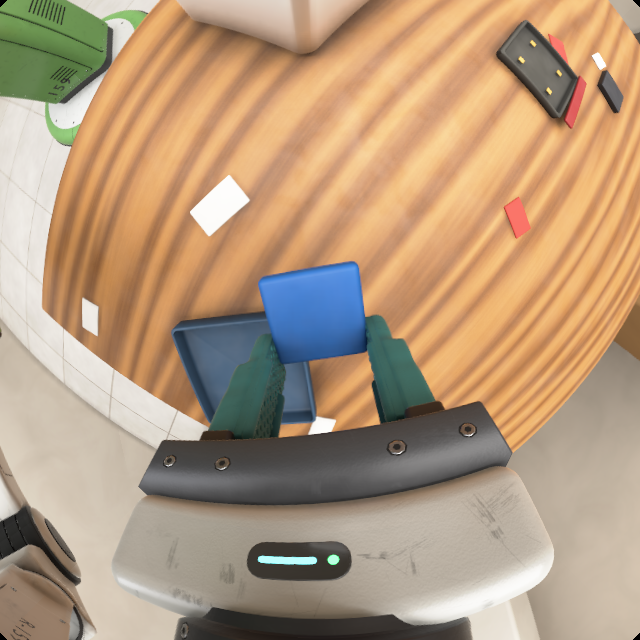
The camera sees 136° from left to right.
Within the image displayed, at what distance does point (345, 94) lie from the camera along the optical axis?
0.19m

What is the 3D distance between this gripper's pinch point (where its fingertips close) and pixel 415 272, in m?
0.16

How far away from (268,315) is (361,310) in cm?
4.7

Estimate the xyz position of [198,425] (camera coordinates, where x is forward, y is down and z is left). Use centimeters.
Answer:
(135.4, 60.3, 69.4)

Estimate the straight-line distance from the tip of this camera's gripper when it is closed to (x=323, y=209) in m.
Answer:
0.14

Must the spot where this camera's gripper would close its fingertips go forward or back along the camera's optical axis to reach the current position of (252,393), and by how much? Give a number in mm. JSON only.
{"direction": "back", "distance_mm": 51}

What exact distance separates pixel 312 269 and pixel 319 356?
0.05 meters

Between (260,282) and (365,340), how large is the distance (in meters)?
0.06

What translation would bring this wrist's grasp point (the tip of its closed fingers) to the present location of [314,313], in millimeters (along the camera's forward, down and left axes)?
(-19, -18, 4)

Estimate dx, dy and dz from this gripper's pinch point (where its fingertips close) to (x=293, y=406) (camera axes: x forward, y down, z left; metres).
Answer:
(0.177, 0.095, 0.035)

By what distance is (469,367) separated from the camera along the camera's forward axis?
1.017 feet

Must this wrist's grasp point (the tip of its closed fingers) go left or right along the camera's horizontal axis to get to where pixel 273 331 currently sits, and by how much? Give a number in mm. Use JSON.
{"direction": "left", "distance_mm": 26}

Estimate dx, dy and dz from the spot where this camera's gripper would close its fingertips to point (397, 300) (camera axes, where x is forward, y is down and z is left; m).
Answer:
(0.120, -0.035, -0.079)

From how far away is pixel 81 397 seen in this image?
133.4cm

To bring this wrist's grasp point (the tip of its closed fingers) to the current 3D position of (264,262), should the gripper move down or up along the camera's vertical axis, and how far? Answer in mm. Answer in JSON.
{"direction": "up", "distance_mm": 71}

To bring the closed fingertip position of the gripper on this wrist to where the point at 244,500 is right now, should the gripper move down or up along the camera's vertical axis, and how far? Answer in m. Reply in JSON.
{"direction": "down", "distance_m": 0.025}

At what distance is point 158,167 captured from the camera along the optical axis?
21.1 cm

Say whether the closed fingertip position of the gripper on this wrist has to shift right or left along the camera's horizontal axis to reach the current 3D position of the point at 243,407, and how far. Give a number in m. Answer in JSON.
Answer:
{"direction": "left", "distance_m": 0.030}

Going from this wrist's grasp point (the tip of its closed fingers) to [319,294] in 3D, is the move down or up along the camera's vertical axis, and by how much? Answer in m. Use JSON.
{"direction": "up", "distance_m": 0.027}

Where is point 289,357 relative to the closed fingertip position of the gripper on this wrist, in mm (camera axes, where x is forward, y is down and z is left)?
(-8, 5, 18)
